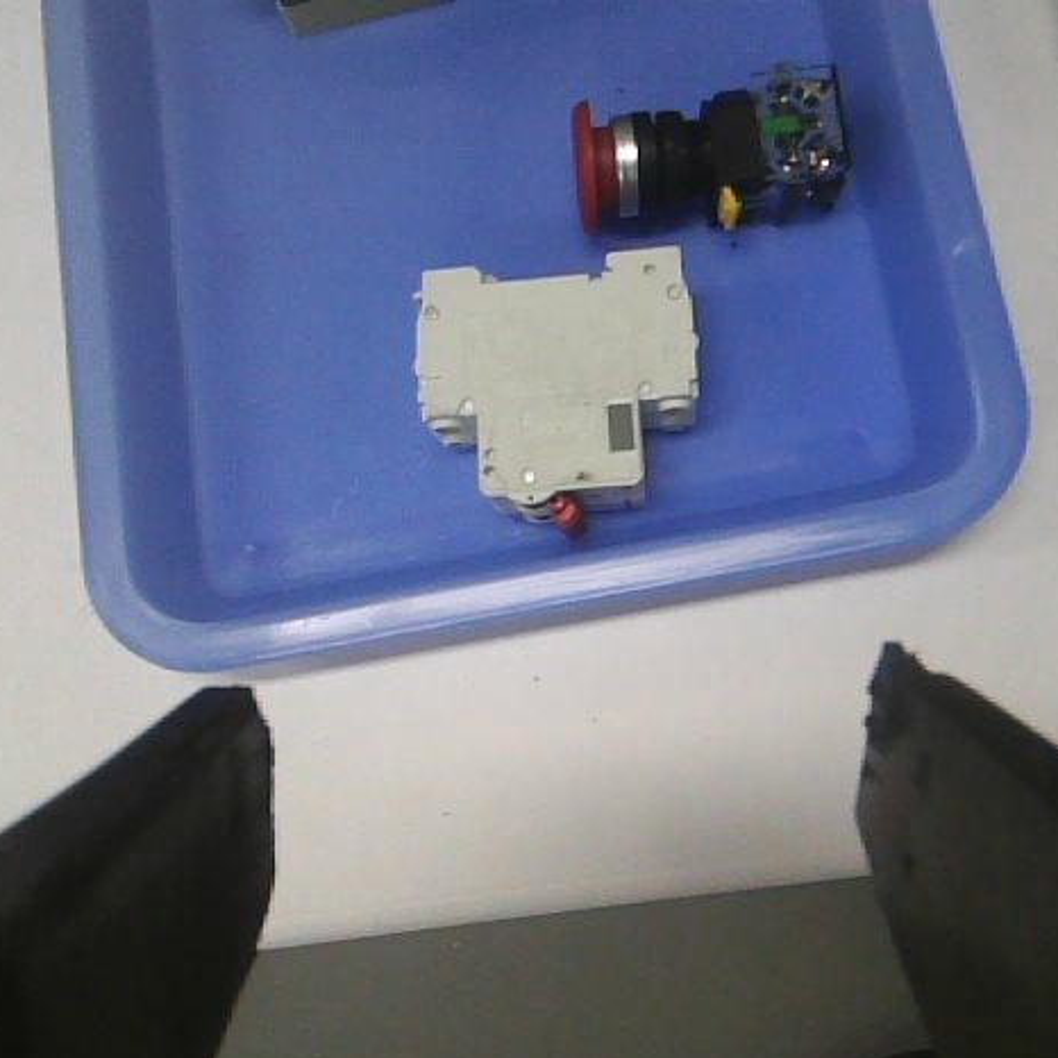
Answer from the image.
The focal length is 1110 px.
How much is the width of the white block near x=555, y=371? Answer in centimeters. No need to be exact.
It's about 8 cm across.
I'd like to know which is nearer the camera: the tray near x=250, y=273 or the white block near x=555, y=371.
The white block is closer.
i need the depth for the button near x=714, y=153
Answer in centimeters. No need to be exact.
About 32 cm from the camera.
